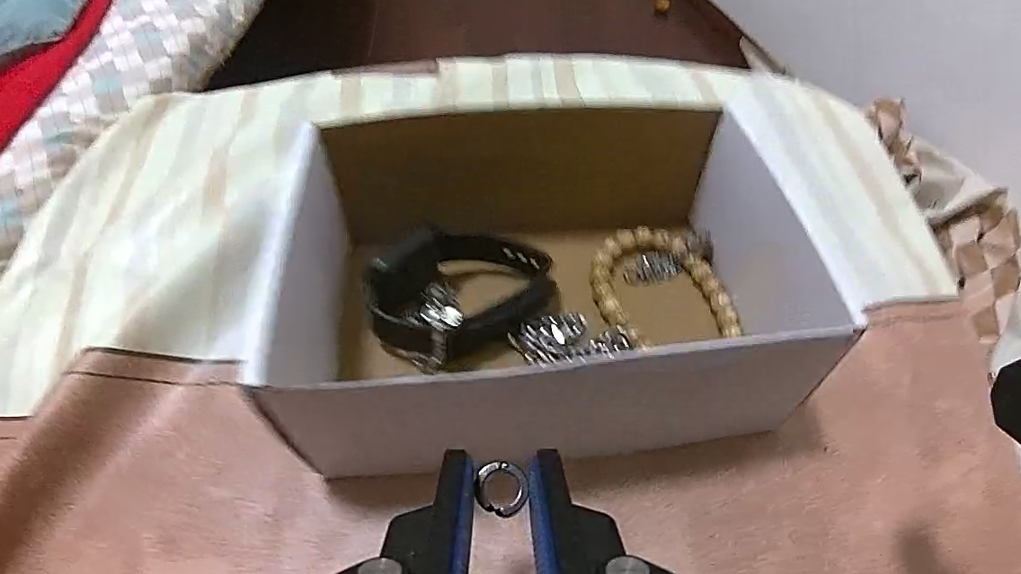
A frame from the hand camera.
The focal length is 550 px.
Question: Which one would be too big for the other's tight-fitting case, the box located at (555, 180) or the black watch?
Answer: The box

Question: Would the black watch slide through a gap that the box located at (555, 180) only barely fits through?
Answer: Yes

